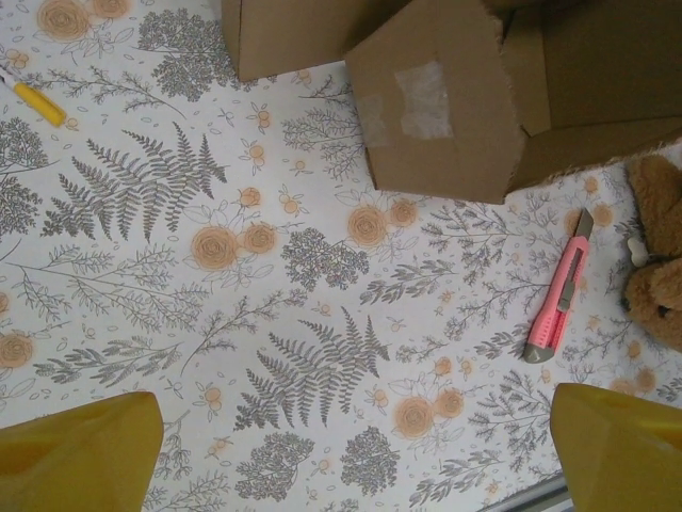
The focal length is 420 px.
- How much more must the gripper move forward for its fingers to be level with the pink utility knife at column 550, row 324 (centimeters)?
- The pink utility knife at column 550, row 324 is 30.2 cm ahead.
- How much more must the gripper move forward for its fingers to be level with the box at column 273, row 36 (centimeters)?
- The box at column 273, row 36 is 30.0 cm ahead.
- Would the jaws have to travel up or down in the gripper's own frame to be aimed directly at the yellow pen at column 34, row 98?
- It's up in the gripper's frame.
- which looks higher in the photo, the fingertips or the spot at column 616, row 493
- In the photo, the fingertips appear higher than the spot at column 616, row 493.
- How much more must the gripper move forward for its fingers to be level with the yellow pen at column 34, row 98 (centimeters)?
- The yellow pen at column 34, row 98 is 29.5 cm ahead.
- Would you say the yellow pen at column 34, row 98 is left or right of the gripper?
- Left.
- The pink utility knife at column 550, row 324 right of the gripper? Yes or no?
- yes
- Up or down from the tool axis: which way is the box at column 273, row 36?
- The gripper should go up.
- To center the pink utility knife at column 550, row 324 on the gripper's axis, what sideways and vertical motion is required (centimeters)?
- Shift 22.0 cm right and 19.0 cm down.
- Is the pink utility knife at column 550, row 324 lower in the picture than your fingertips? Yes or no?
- No.
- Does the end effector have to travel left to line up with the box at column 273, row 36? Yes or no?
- yes
